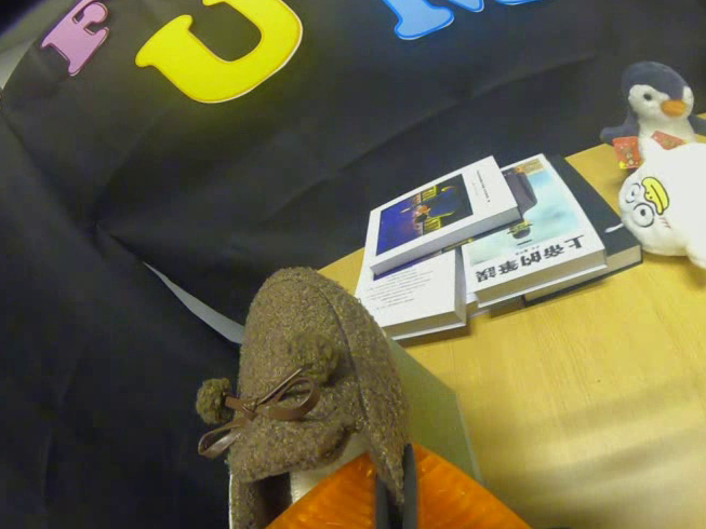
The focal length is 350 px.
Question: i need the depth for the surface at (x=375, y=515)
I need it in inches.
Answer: The depth is 3.1 inches.

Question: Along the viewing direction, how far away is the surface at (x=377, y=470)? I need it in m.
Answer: The surface at (x=377, y=470) sits about 0.105 meters away.

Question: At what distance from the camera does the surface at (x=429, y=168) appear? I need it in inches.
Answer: Depth: 28.1 inches.

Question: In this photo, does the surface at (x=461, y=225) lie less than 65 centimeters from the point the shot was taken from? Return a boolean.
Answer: True

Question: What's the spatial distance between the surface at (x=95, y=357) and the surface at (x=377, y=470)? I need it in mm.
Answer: They're about 887 millimeters apart.

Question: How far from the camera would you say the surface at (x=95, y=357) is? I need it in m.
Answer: Looks like 0.682 meters.

